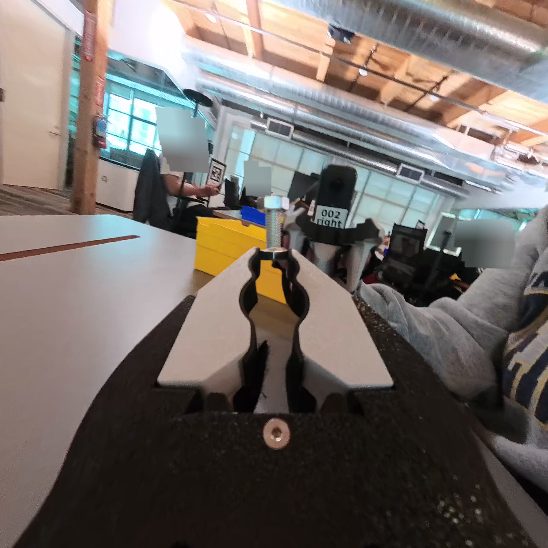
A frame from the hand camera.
<question>Distance from camera to the spot at pixel [430, 349]: does it exceed 0.2 m?</question>
<answer>yep</answer>
<question>How far is the spot at pixel [56, 469] from the spot at pixel [115, 158]? Tell me briefly.</question>
<answer>Approximately 6.01 m.</answer>
<question>how far between the spot at pixel [176, 72] and the spot at pixel [229, 42]
Tell me briefly.</question>
<answer>~1.16 m</answer>
<question>Tell me how far into the scene the spot at pixel [229, 42] sits, measured from the camera. Tell me briefly.</question>
<answer>It's about 4.22 m away.</answer>
<question>Find the depth of the spot at pixel [176, 72]. Tell me briefly.</question>
<answer>About 4.00 m.</answer>
<question>Could you estimate how far the spot at pixel [115, 158] is from the camera? Tell me briefly.</question>
<answer>The spot at pixel [115, 158] sits about 4.65 m away.</answer>
